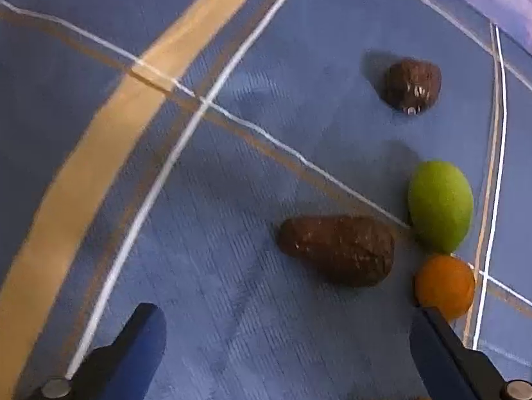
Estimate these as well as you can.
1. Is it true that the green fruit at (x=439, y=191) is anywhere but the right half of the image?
no
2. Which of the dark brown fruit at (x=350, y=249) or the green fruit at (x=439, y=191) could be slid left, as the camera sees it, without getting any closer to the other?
the dark brown fruit
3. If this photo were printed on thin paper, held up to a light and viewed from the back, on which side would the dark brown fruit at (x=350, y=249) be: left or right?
left
